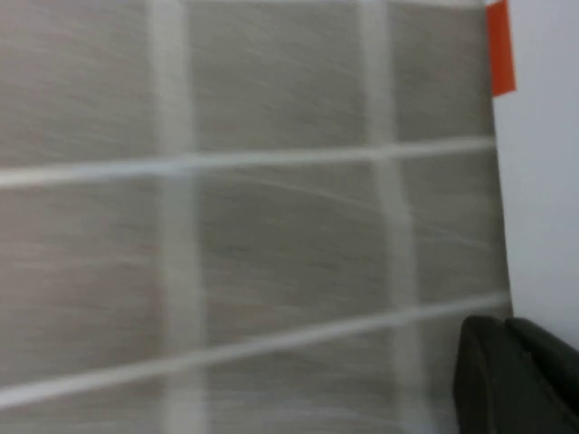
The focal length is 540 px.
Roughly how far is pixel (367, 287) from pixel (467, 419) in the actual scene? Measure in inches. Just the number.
1.4
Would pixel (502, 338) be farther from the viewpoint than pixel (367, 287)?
no
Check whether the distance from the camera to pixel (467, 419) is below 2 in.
no
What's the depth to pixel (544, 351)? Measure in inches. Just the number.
3.8
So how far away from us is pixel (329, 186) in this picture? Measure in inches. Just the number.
5.1
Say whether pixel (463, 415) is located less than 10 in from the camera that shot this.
yes
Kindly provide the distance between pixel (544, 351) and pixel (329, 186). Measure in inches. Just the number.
2.3
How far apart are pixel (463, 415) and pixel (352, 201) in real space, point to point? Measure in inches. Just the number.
2.1
